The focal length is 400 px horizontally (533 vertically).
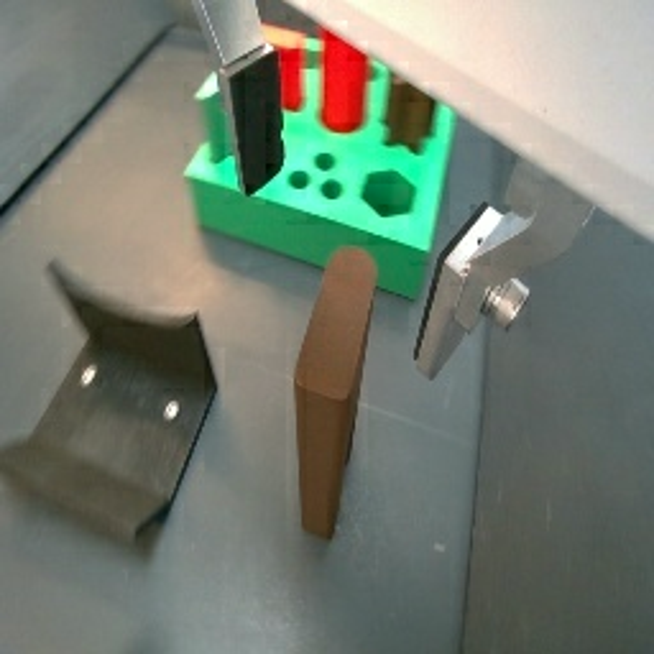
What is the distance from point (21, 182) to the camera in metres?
0.431

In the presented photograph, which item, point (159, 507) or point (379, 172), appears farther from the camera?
point (379, 172)

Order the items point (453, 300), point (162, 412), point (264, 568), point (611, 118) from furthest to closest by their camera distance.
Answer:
point (162, 412)
point (264, 568)
point (453, 300)
point (611, 118)

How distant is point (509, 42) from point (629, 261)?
10.98 inches

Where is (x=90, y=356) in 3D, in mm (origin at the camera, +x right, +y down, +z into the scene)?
(-191, 18, 331)

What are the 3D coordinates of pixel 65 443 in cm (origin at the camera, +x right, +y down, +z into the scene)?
(-19.1, 6.6, 29.7)

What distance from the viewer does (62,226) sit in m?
0.411

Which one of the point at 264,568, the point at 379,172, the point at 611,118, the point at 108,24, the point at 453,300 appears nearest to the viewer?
the point at 611,118

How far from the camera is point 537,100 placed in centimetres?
6.7

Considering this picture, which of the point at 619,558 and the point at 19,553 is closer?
the point at 619,558

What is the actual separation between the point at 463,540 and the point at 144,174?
421mm

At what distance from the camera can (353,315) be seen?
0.173 m

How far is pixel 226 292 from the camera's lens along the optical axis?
374 millimetres

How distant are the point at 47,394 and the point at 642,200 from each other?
38.2 cm

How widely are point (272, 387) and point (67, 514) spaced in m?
0.161

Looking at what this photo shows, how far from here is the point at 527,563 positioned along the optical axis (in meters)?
0.235

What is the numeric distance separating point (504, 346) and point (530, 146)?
0.281 meters

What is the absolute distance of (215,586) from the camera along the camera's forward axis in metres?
0.261

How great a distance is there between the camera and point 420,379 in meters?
0.334

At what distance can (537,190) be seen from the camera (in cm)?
8.9

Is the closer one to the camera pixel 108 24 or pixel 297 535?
pixel 297 535

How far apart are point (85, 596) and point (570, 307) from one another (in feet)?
1.215

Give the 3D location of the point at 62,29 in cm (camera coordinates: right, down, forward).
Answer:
(-32.0, -27.8, 49.2)
